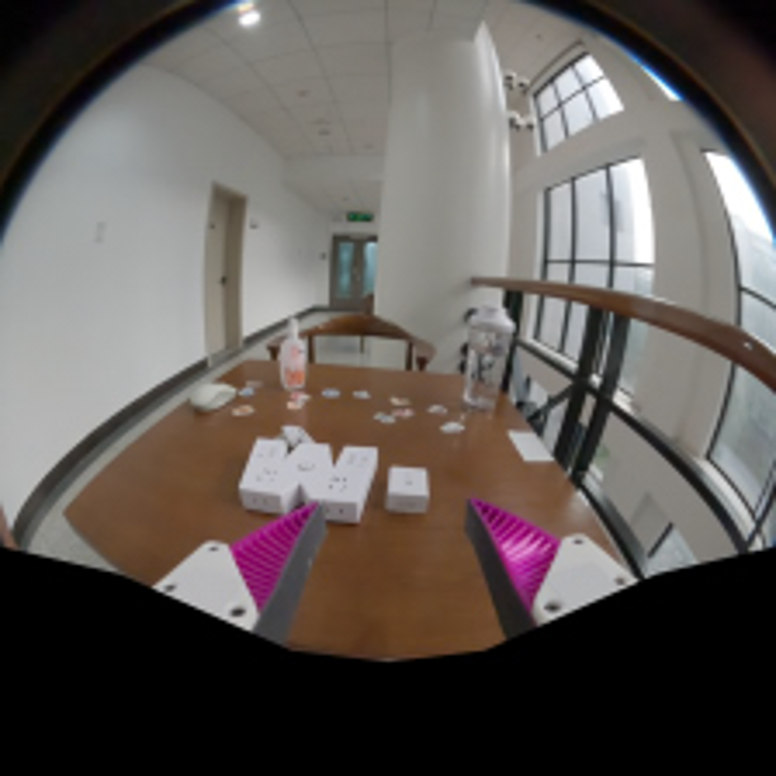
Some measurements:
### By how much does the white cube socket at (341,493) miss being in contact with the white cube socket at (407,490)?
about 14 millimetres

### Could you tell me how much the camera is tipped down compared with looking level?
about 21 deg

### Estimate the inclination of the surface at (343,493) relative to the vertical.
about 87 deg

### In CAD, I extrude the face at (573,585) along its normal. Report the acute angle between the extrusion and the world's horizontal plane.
about 70 deg

